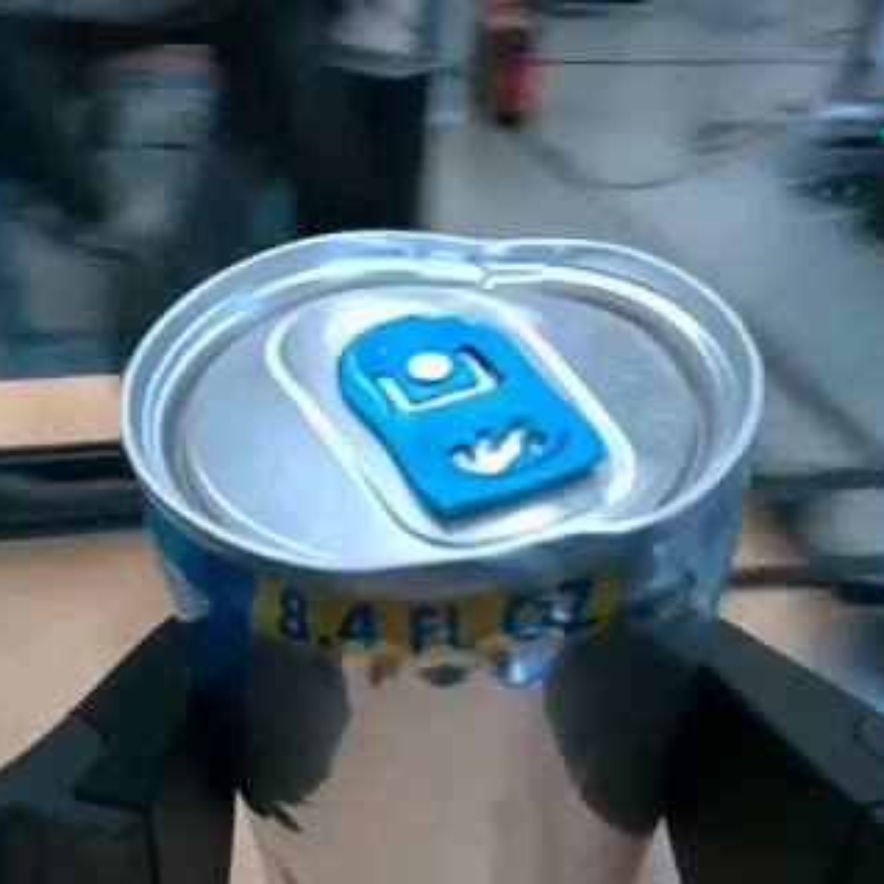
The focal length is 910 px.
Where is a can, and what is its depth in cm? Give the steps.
Position in the image: (443, 415)
Edges: (182, 615), (710, 615)
Size in pixels = 710 - 182 = 528 px
Actual size ~ 4.7 cm
Depth = focal length * actual size / size in pixels = 910 * 4.7 / 528 = 8.1 cm
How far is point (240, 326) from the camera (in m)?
0.092
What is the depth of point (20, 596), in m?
0.542
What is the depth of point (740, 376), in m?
0.079
